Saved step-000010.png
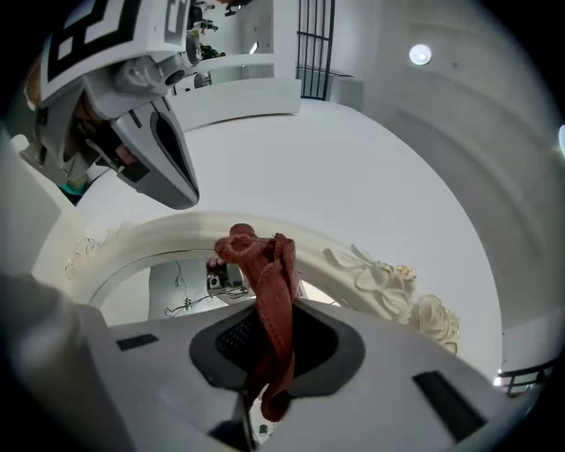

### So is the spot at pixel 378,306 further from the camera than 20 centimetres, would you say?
no

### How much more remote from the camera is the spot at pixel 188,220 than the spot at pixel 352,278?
around 4.9 centimetres

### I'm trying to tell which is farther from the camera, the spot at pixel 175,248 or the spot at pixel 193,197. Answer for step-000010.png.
the spot at pixel 175,248

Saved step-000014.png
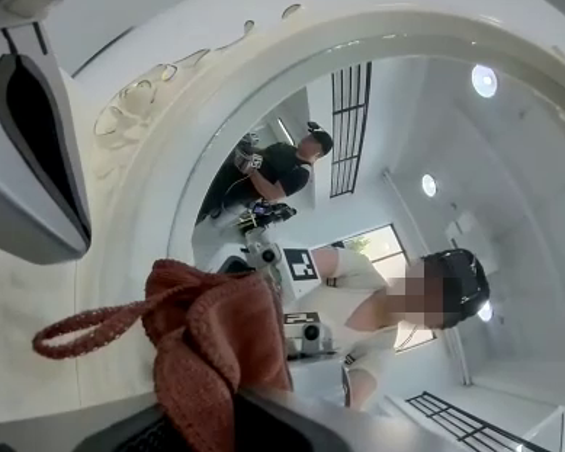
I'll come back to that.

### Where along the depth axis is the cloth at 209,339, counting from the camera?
around 7.5 centimetres

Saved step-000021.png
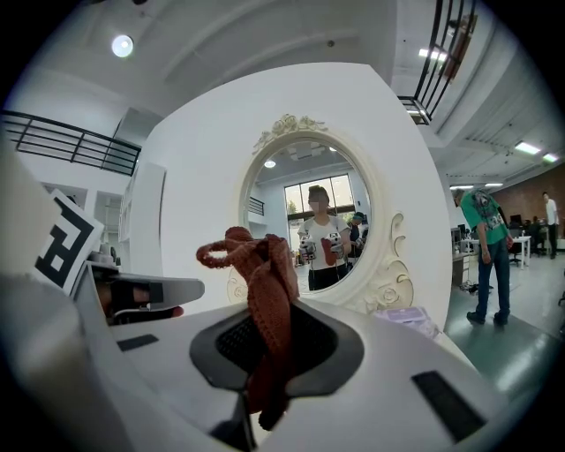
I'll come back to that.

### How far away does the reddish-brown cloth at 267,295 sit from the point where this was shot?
around 8.2 centimetres

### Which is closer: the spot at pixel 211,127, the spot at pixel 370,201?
the spot at pixel 370,201

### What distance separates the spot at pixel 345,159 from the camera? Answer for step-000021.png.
around 35.6 centimetres

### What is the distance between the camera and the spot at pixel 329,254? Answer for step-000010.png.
around 13.8 centimetres

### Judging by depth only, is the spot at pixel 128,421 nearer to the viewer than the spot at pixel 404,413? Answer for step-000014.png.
yes

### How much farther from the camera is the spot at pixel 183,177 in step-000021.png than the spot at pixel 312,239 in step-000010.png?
49.0 centimetres

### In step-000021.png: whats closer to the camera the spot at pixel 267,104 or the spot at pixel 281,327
the spot at pixel 281,327

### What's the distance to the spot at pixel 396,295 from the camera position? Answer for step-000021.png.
around 24.8 centimetres

